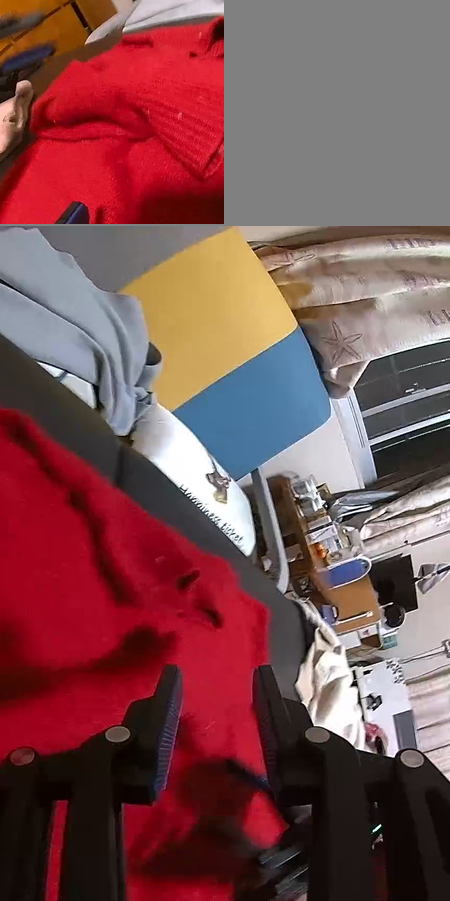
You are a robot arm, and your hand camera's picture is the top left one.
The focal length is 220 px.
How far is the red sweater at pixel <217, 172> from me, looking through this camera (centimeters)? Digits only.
13

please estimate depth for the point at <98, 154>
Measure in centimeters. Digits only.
22

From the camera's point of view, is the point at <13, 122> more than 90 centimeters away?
nope

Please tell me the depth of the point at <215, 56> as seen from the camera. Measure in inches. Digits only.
8

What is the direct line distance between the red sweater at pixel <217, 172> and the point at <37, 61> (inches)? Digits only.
7

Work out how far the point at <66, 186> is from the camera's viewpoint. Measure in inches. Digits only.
8

